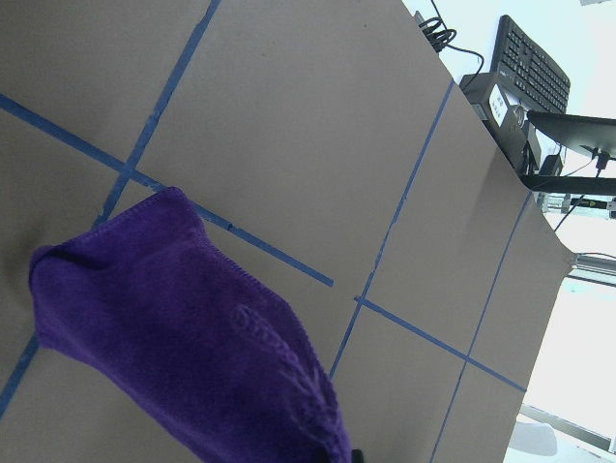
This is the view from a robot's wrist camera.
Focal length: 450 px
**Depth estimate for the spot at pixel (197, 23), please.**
17.5 inches

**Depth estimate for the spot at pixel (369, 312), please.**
27.4 inches

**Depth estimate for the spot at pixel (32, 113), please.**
14.2 inches

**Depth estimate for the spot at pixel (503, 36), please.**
40.4 inches

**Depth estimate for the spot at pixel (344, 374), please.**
26.8 inches

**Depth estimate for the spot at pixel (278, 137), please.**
20.8 inches

